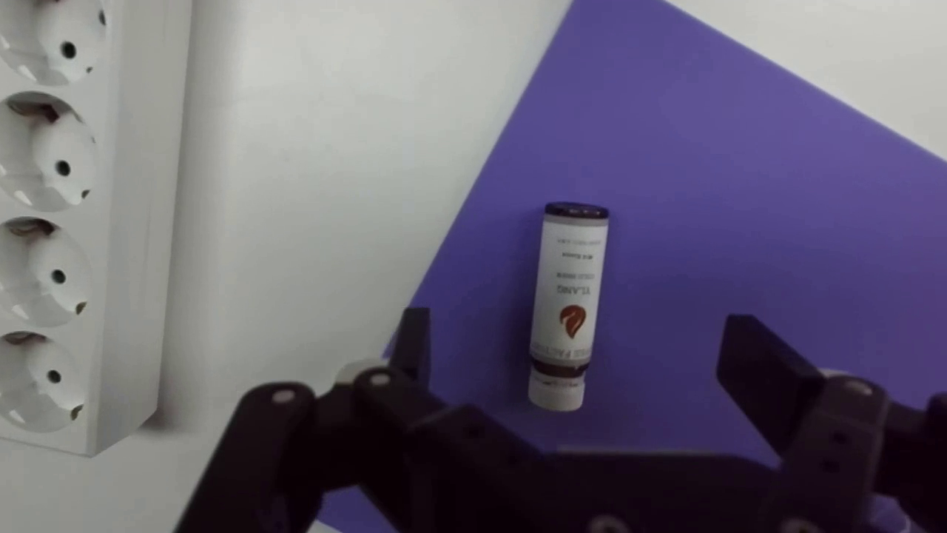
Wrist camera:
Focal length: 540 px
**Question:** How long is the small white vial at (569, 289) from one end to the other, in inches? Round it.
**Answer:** ~3 in

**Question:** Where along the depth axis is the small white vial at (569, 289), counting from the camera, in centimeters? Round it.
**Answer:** ~20 cm

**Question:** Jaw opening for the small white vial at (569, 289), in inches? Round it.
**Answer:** ~1 in

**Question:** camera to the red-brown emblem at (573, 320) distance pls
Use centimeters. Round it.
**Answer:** ~20 cm

